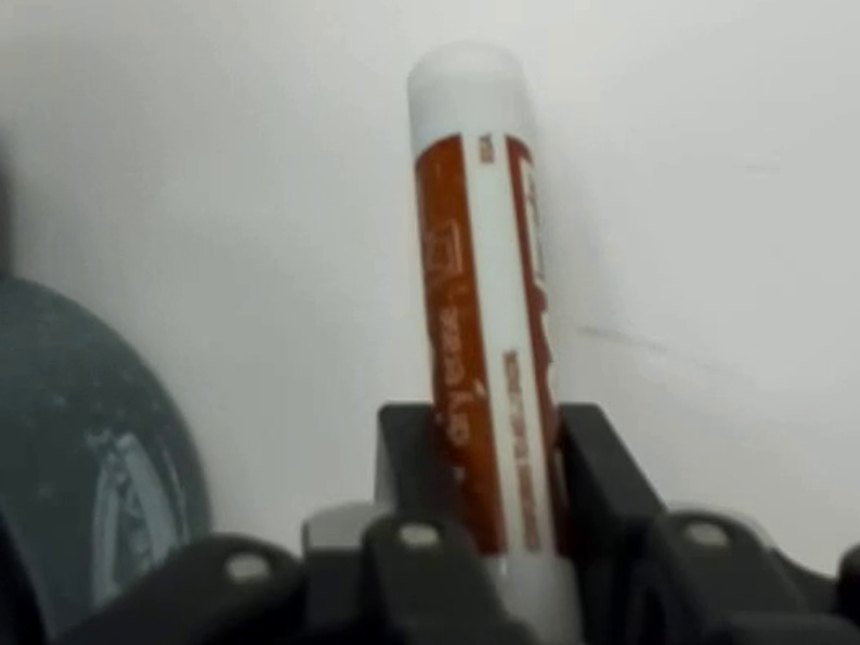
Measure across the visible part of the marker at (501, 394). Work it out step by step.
Real size ≈ 1.6 cm
Edge pixels: (434, 401), (551, 389)
Apparent size = √((551 − 434)² + (401 − 389)²) = 118 px
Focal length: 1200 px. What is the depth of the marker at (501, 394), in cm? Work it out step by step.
Distance = focal length × real size / apparent size = 1200 × 1.6 / 118 = 16.3 cm
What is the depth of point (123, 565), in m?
0.147
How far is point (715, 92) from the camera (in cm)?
18.9
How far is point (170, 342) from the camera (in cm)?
20.8
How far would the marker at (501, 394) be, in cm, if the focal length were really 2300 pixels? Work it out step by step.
Distance = focal length × real size / apparent size = 2300 × 1.6 / 118 = 31.2 cm
